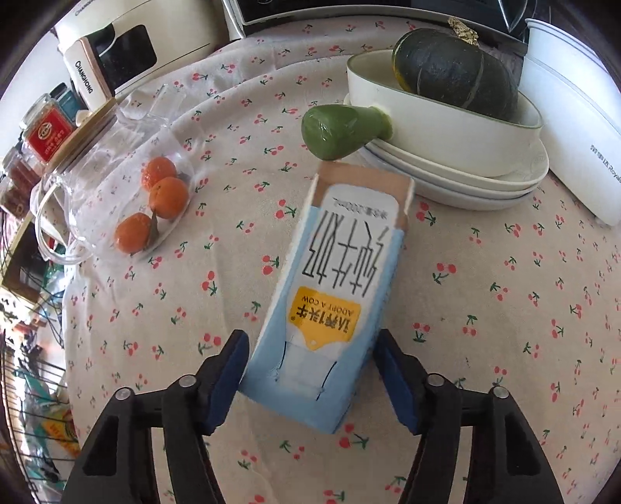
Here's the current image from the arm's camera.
Q1. Distance of pixel (469, 340) from the lens? (in centimetres)
A1. I'd estimate 11.1 centimeters.

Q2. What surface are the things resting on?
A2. They are on a table covered with a pale cloth that has a small red cherry pattern.

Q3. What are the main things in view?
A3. A carton, bowls, a dark green squash, a green vegetable, a glass pitcher, orange fruits and jars

Q4. Could you estimate how far pixel (244, 221) is from the camera? (in centimetres)
A4. I'd say 16.8 centimeters.

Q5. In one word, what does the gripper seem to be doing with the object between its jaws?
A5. Grasping

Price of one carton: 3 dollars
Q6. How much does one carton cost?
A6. One carton costs 3 dollars.

